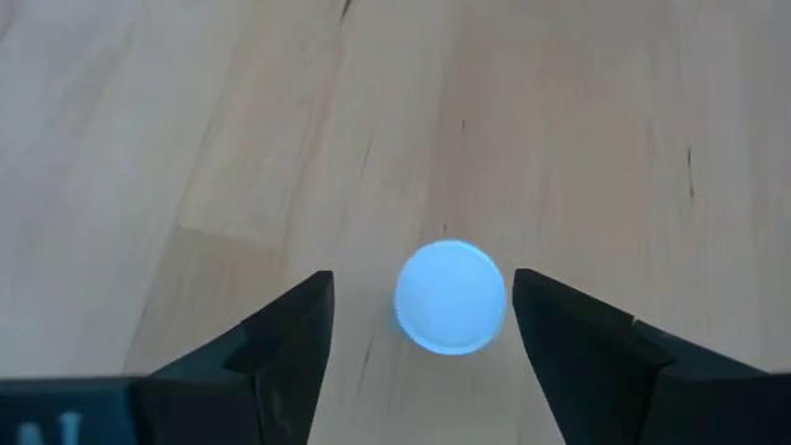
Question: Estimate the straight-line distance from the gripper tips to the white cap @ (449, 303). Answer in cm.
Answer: Roughly 1.6 cm

